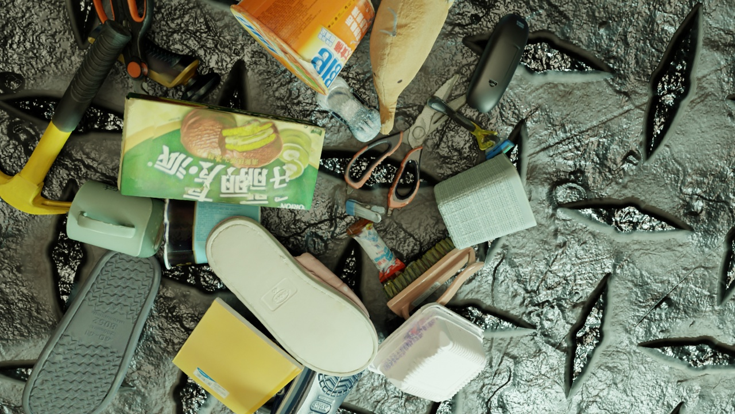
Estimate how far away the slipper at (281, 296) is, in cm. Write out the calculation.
Opposite edges: (210, 232), (368, 365)
True span across the view ≈ 27.0 cm
Span in pixels = √((368 - 210)² + (365 - 232)²) = 207 px
Focal length ≈ 530 px
Distance from the camera = focal length · true span / span in pixels = 530 · 27.0 / 207 = 69.1 cm
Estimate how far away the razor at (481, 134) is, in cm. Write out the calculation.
Opposite edges: (427, 102), (508, 150)
True span across the view ≈ 13.1 cm
Span in pixels = √((508 - 427)² + (150 - 102)²) = 94 px
Distance from the camera = focal length · true span / span in pixels = 530 · 13.1 / 94 = 73.9 cm
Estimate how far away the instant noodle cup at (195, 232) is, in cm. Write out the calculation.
Opposite edges: (164, 221), (260, 221)
True span across the view ≈ 12.9 cm
Span in pixels = 260 - 164 = 96 px
Distance from the camera = focal length · true span / span in pixels = 530 · 12.9 / 96 = 71.2 cm
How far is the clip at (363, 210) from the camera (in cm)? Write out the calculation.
Opposite edges: (345, 205), (384, 214)
True span across the view ≈ 5.7 cm
Span in pixels = √((384 - 345)² + (214 - 205)²) = 40 px
Distance from the camera = focal length · true span / span in pixels = 530 · 5.7 / 40 = 75.5 cm
